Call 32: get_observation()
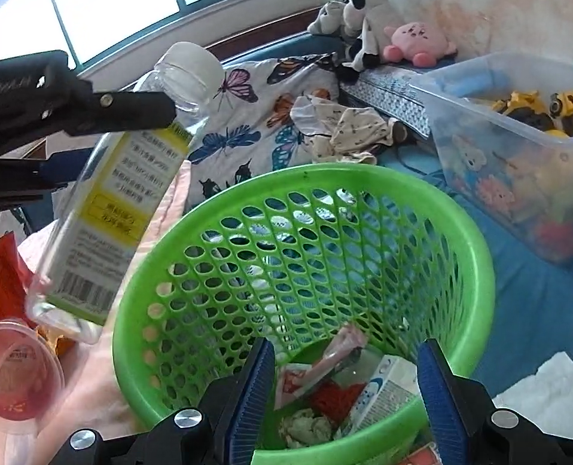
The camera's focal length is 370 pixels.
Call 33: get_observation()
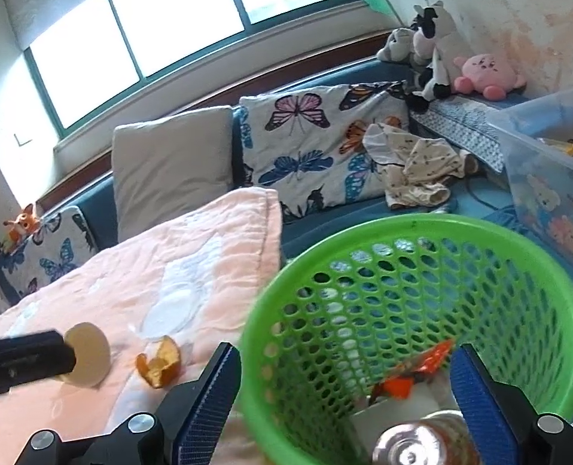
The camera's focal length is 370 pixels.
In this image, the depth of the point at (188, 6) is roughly 1.814 meters.
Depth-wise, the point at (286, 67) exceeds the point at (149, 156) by 0.239 meters.
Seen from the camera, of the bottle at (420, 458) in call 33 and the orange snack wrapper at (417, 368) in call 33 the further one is the orange snack wrapper.
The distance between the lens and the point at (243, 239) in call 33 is 0.478 meters.
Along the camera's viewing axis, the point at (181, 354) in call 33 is 0.339 meters out.
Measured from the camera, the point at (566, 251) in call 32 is 0.471 meters away.
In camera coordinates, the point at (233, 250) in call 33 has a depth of 0.467 meters.
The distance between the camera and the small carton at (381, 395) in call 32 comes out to 0.292 meters.
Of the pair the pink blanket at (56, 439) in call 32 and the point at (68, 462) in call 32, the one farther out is the pink blanket at (56, 439) in call 32.
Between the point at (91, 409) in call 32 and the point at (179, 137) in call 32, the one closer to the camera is the point at (179, 137) in call 32.
